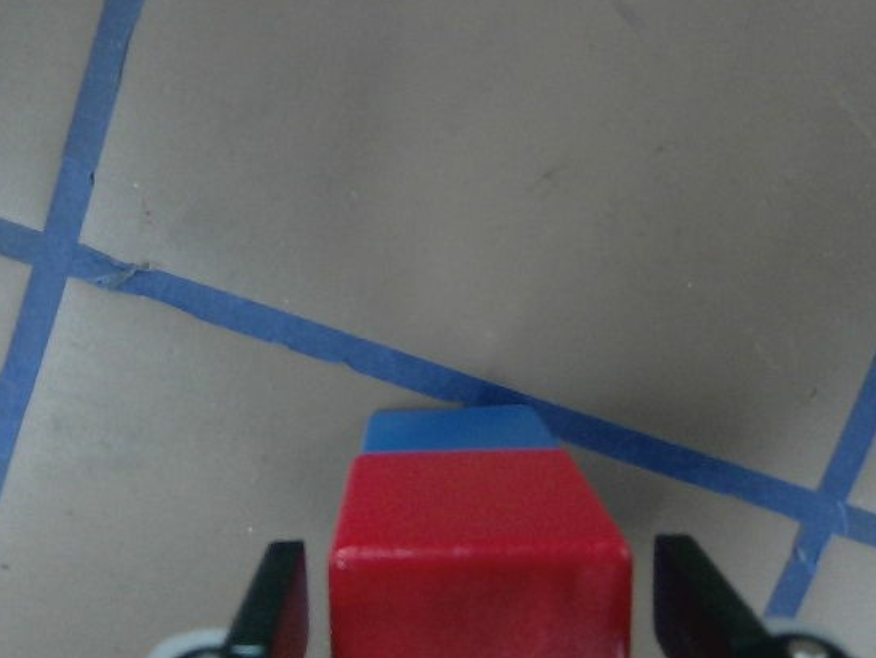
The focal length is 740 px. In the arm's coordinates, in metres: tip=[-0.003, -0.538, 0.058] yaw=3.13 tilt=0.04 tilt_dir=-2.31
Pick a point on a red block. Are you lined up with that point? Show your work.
Red block: pixel (477, 589)
Going straight down, the gripper lands at: (478, 573)
Offset right in the picture ≈ -0.003 m
Offset up in the picture ≈ 0.013 m (measured parallel to the ground, though from here the point appears below the landing spot)
Picture right, in the arm's axes = (cos(yaw), sin(yaw)) = (cos(3.13), sin(3.13)) = (-1.000, 0.012)
Picture up, in the arm's axes = (-sin(yaw), cos(yaw)) = (-0.012, -1.000)
Move = offset right × picture right + offset up × picture up = -0.003 × (-1.000, 0.012) + 0.013 × (-0.012, -1.000) = (0.003, -0.013) m
New position = tip + move = (-0.003, -0.538) + (0.003, -0.013) = (0.000, -0.551) m
Distance to move = √(0.003² + (-0.013)²) = 0.013 m
Lined up (within 0.02 m)? 0.013 < 0.02, so yes
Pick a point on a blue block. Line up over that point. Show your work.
Blue block: pixel (461, 427)
Going straight down, the gripper lands at: (478, 573)
Offset right in the picture ≈ 0.000 m
Offset up in the picture ≈ 0.023 m
Picture right, in the arm's axes = (cos(yaw), sin(yaw)) = (cos(3.13), sin(3.13)) = (-1.000, 0.012)
Picture up, in the arm's axes = (-sin(yaw), cos(yaw)) = (-0.012, -1.000)
Move = offset right × picture right + offset up × picture up = 0.000 × (-1.000, 0.012) + 0.023 × (-0.012, -1.000) = (0.000, -0.023) m
New position = tip + move = (-0.003, -0.538) + (0.000, -0.023) = (-0.003, -0.561) m
Distance to move = √(0.000² + (-0.023)²) = 0.023 m
Lined up already (within 0.02 m)? 0.023 ≥ 0.02, so no
